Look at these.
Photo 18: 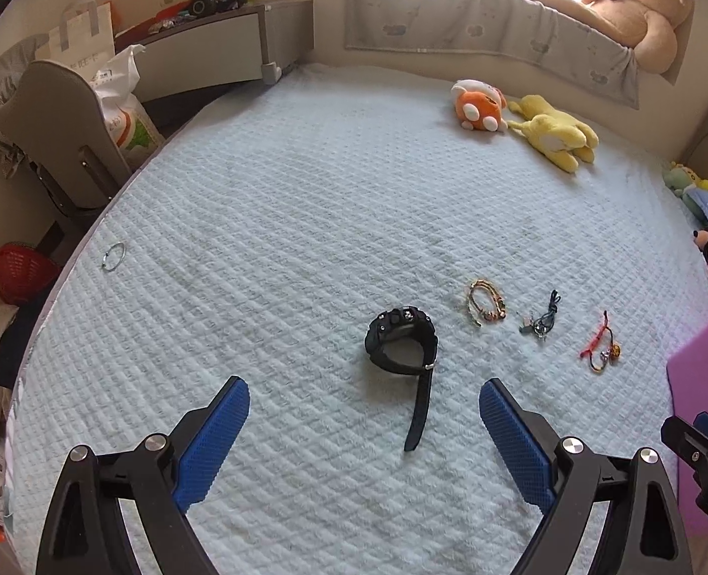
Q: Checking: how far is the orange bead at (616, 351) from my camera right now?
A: Roughly 28.8 cm
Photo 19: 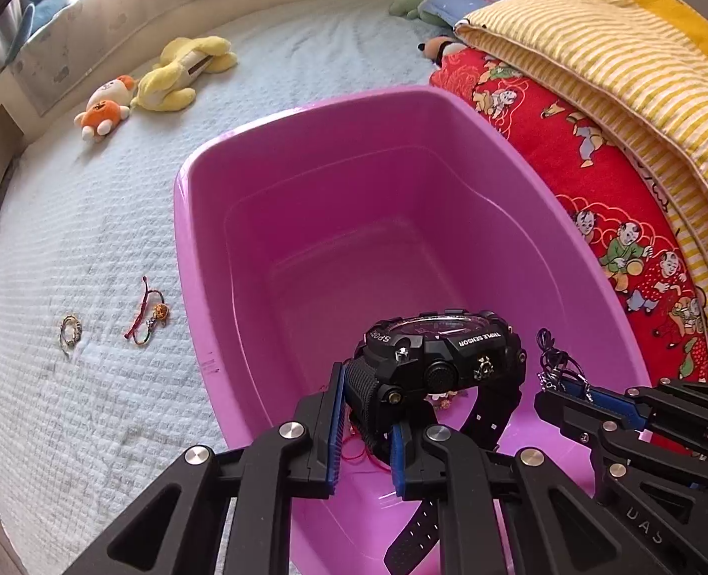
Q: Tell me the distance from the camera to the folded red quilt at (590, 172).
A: Roughly 20.3 cm
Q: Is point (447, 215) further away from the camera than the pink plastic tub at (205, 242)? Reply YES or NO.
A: YES
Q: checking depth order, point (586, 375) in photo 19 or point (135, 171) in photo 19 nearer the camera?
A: Point (586, 375) in photo 19
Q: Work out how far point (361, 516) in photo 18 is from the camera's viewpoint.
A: Roughly 20.9 cm
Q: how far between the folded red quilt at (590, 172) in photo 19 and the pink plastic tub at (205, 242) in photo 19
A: Roughly 32.4 cm
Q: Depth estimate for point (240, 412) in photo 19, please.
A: Roughly 13.7 cm
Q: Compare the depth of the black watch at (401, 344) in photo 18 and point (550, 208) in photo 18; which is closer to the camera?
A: The black watch at (401, 344) in photo 18
